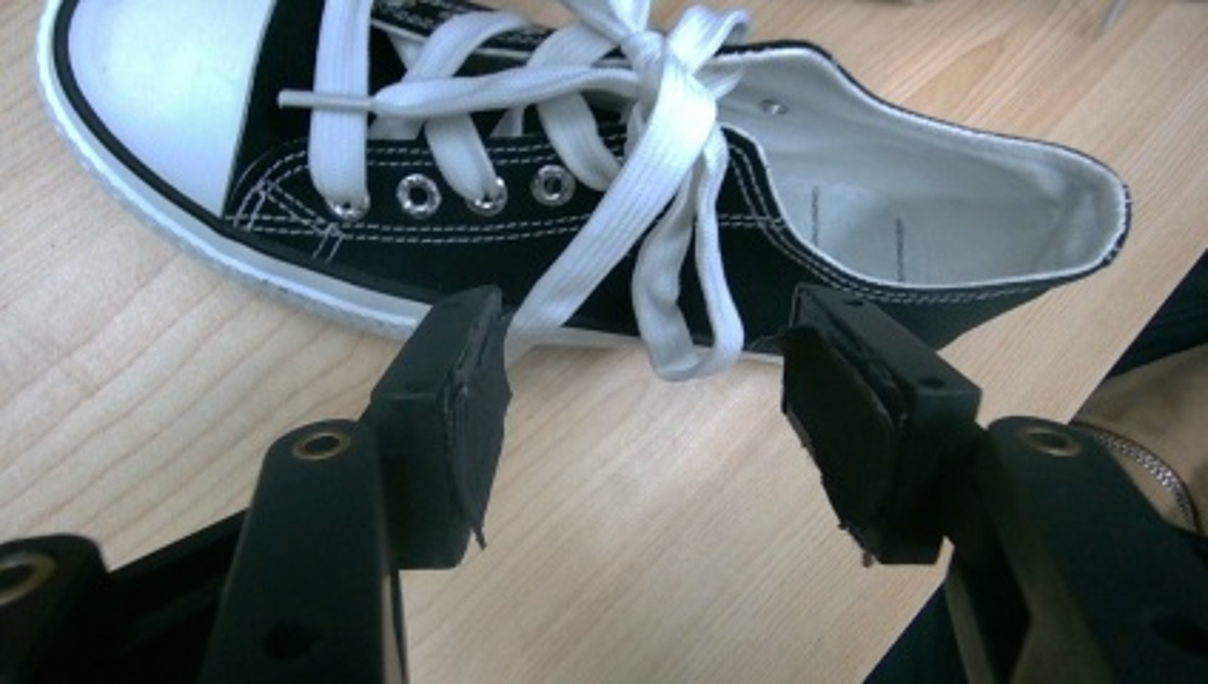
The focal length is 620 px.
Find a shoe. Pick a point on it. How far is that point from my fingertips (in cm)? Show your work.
Where the fingertips would meet: pixel (631, 315), depth ≈ 10.8 cm
Shoe: pixel (397, 152), depth ≈ 13.8 cm
Forward = object depth − fingertip depth = 13.8 − 10.8 = 3.0 cm
Right of the fingertips ≈ -5.1 cm
Down from the fingertips ≈ -3.8 cm
Distance = √(forward² + right² + down²) = √(3.0² + (-5.1)² + (-3.8)²) = 7.0 cm
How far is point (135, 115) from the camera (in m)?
0.148
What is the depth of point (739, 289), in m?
0.150
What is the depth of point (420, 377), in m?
0.081
